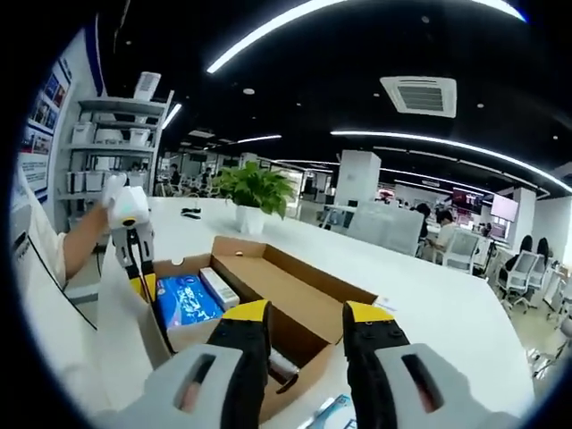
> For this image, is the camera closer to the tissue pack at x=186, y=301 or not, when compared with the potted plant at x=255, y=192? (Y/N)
Y
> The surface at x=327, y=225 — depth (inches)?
186.1 inches
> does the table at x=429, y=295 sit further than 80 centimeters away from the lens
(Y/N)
N
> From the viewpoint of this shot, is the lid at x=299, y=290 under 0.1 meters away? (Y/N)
N
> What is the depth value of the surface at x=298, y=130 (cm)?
454.1 centimeters
